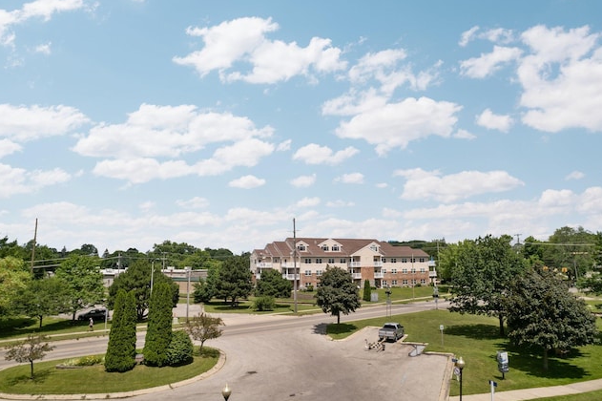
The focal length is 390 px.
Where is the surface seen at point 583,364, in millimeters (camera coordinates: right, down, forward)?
(20692, 12001, 28643)

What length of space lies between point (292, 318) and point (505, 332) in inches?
989

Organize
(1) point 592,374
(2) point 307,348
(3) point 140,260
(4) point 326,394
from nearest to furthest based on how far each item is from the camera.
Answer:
(4) point 326,394 → (1) point 592,374 → (2) point 307,348 → (3) point 140,260

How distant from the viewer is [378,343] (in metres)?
34.3

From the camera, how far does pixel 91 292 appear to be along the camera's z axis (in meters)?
48.8

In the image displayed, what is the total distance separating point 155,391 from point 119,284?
95.4 feet

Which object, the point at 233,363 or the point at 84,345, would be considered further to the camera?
the point at 84,345

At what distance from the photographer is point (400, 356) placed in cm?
3103

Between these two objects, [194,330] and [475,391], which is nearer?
[475,391]

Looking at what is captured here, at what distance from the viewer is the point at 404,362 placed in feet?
95.9

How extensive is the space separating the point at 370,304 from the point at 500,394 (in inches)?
1771

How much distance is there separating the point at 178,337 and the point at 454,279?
25.7 m

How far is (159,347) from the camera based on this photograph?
27.4 meters

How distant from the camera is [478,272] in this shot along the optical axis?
36.9 metres

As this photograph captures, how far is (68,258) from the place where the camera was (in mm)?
51642

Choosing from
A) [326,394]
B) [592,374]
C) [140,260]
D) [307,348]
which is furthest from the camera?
[140,260]

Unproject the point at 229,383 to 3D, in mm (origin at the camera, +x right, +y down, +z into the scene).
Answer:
(-4508, 11524, 24660)

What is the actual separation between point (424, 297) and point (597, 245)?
148 ft

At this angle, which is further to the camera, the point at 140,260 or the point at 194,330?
the point at 140,260

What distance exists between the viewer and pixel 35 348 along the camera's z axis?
966 inches

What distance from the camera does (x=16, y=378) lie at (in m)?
25.3

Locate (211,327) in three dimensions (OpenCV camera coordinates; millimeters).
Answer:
(-6881, 9787, 30043)

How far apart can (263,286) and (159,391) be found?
45084mm
